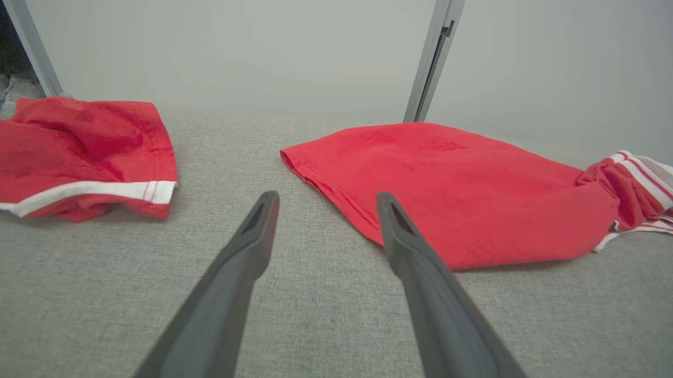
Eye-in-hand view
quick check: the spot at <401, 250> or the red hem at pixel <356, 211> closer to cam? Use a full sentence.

Comparing the spot at <401, 250> with the red hem at pixel <356, 211>, the nearer to the camera is the spot at <401, 250>.

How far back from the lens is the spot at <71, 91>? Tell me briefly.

The depth of the spot at <71, 91> is 721 mm.

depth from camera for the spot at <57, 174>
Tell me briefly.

The depth at the spot at <57, 174> is 193 mm.

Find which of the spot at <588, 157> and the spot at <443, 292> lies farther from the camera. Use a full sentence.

Of the pair the spot at <588, 157> and the spot at <443, 292>, the one farther out is the spot at <588, 157>.

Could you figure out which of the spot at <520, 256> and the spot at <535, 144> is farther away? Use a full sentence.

Between the spot at <520, 256> and the spot at <535, 144>, the one lying at greater depth is the spot at <535, 144>.

